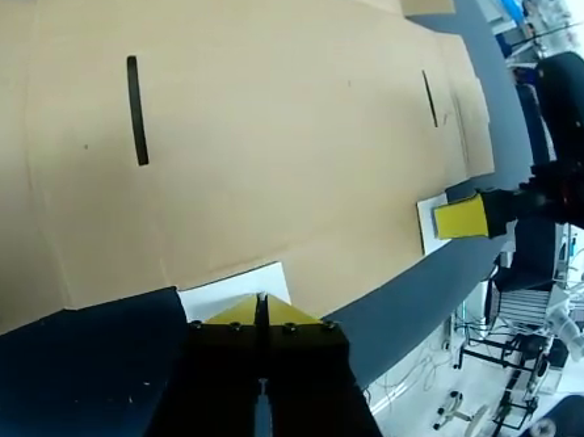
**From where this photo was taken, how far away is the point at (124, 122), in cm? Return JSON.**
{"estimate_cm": 8.6}

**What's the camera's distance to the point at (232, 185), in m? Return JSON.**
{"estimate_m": 0.107}

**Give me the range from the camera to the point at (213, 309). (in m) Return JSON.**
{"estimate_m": 0.103}

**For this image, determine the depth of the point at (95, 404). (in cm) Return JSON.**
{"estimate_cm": 7.5}

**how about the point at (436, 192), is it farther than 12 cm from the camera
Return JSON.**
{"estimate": true}

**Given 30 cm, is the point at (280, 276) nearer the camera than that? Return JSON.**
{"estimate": true}

